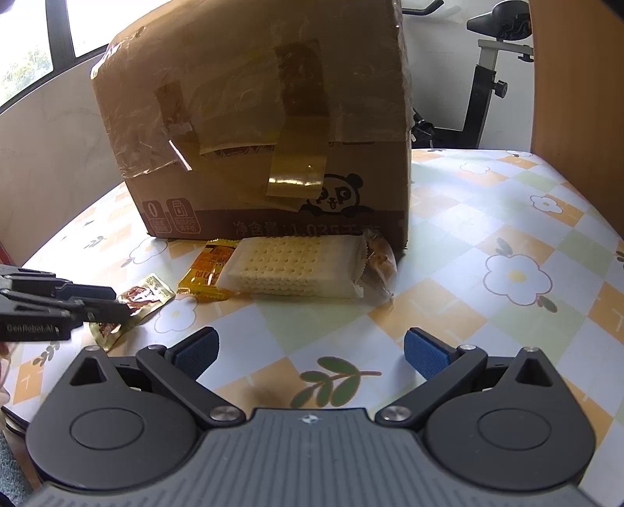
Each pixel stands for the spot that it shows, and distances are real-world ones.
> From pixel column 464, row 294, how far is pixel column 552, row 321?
0.068 metres
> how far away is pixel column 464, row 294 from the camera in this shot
0.175 metres
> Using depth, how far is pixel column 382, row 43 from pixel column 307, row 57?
0.046 metres
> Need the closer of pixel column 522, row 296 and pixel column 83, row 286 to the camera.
pixel column 522, row 296
